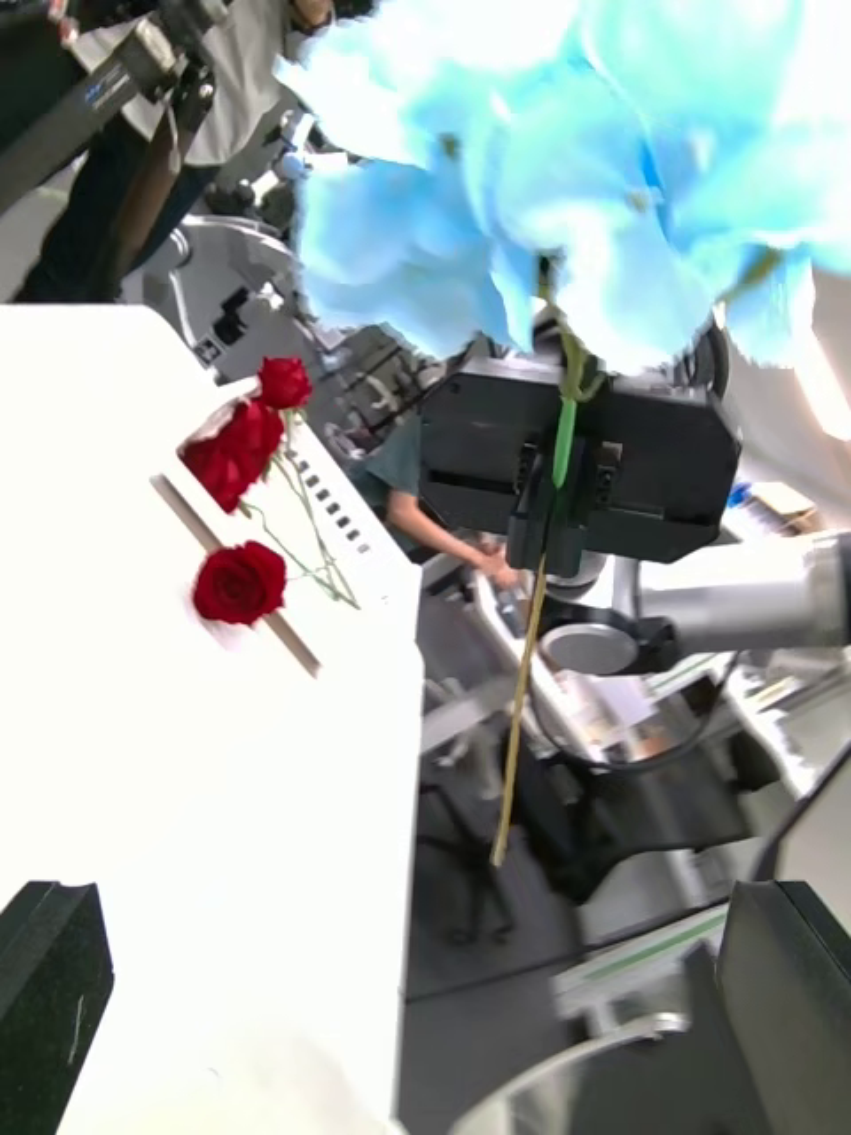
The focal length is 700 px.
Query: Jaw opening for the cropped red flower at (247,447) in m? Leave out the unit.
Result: 0.072
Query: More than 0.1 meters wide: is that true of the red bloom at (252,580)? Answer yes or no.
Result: No
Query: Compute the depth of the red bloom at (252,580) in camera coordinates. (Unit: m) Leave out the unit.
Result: 0.698
